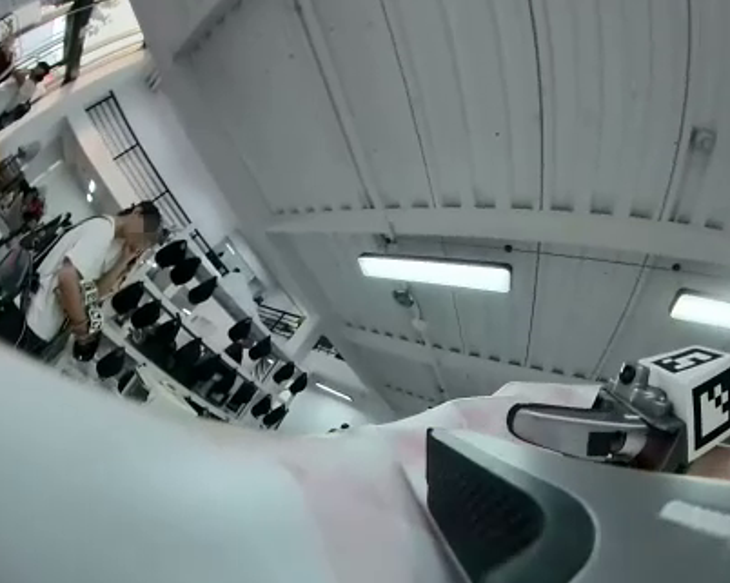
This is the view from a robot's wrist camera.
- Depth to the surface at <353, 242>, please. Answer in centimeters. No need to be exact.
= 263
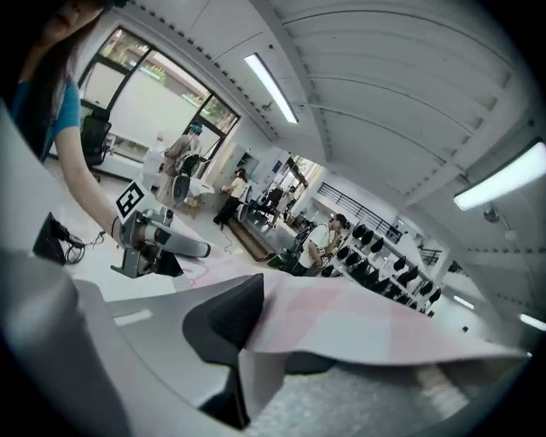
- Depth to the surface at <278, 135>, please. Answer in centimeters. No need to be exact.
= 358
